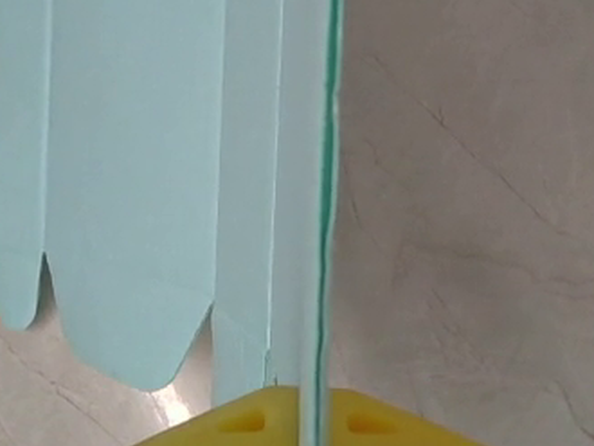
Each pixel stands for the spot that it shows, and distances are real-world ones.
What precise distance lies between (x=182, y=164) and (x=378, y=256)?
0.272 feet

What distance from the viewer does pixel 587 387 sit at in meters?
0.257

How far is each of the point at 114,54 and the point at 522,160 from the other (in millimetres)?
163

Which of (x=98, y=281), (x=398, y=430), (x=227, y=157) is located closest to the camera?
(x=398, y=430)

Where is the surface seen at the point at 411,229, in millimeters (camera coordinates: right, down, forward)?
(44, 2, 272)

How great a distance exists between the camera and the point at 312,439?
7.6 centimetres

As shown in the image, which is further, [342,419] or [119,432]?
[119,432]

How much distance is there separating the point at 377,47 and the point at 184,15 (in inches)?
3.07

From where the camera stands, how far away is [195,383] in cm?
28.6

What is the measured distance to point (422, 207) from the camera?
0.892 ft

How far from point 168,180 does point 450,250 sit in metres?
0.108

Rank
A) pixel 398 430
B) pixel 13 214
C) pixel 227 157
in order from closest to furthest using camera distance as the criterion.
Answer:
pixel 398 430
pixel 227 157
pixel 13 214

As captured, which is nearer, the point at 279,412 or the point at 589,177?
the point at 279,412

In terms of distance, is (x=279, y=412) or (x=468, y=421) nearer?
(x=279, y=412)

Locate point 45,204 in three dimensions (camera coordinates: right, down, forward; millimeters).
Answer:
(-105, -8, 297)

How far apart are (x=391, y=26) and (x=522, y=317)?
0.123 meters

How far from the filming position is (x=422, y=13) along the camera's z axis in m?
0.276

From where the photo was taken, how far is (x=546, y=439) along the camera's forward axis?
259mm

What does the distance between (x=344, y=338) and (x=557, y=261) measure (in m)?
0.084

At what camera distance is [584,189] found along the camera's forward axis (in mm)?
260

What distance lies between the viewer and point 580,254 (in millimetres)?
259

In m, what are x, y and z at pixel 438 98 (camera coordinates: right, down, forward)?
(0.055, -0.049, 0.273)

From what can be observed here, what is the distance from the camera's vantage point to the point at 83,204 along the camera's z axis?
0.283m
